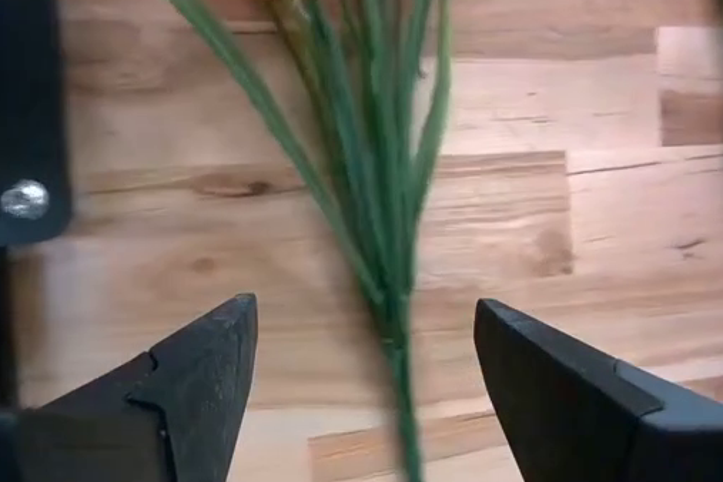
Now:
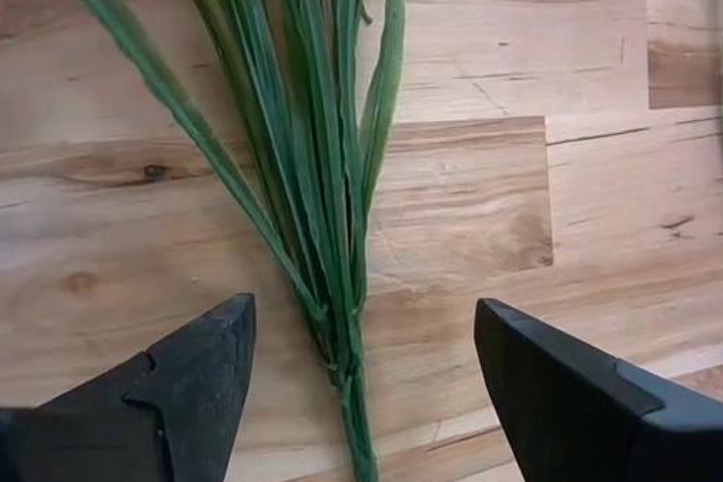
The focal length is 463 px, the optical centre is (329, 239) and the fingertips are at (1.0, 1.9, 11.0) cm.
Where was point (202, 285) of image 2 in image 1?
[291, 272]
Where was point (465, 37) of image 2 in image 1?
[500, 89]
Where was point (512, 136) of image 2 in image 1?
[537, 167]
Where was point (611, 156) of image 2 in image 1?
[625, 185]
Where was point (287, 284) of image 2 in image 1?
[353, 274]
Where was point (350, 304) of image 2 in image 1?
[402, 293]
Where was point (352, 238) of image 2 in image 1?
[406, 243]
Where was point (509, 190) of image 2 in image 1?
[535, 210]
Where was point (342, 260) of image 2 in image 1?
[397, 258]
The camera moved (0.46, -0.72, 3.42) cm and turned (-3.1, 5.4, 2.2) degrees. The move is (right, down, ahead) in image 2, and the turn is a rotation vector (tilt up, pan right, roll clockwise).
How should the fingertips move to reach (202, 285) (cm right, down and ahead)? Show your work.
Same point in image 1: (291, 272)
Lens distortion: small
Corrected for the turn = (291, 272) rotated by (3.1, -5.4, -2.2) degrees = (248, 249)
Shift in x = 248 − 202 = 46 px
Pixels from centre = 248 − 329 = -81 px
Depth = (focal length × move right − pixels from centre × move ahead) ÷ shift = (463 × 0.46 − (-81) × 3.42) ÷ 46 = (212.98 − (-277.02)) ÷ 46 = 490 ÷ 46 = 10.7 cm
Right of the camera = (x − centre x) × depth ÷ focal length = (202 − 329) × 10.7 ÷ 463 = -2.9 cm
Down from the camera = (y − centre y) × depth ÷ focal length = (285 − 239) × 10.7 ÷ 463 = 1.1 cm
Offset = (right, down, depth) − fingertips = (-2.9, 1.1, 10.7) − (1.0, 1.9, 11.0) = (-3.9, -0.8, -0.3) cm
Would closing now pinch that exact spot? maybe
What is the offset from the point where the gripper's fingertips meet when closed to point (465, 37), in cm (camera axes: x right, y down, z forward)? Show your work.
Same point in image 1: (500, 89)
Lens distortion: small
Corrected for the turn = (500, 89) rotated by (3.1, -5.4, -2.2) degrees = (448, 60)
Shift in y = 60 − 37 = 23 px
Pixels from centre = 60 − 239 = -179 px
Depth = (focal length × move down − pixels from centre × move ahead) ÷ shift = (463 × (-0.72) − (-179) × 3.42) ÷ 23 = (-333.36 − (-612.18)) ÷ 23 = 278.82 ÷ 23 = 12.1 cm
Right of the camera = (x − centre x) × depth ÷ focal length = (465 − 329) × 12.1 ÷ 463 = 3.6 cm
Down from the camera = (y − centre y) × depth ÷ focal length = (37 − 239) × 12.1 ÷ 463 = -5.3 cm
Offset = (right, down, depth) − fingertips = (3.6, -5.3, 12.1) − (1.0, 1.9, 11.0) = (2.6, -7.2, 1.1) cm
Would closing now pinch that exact spot? no
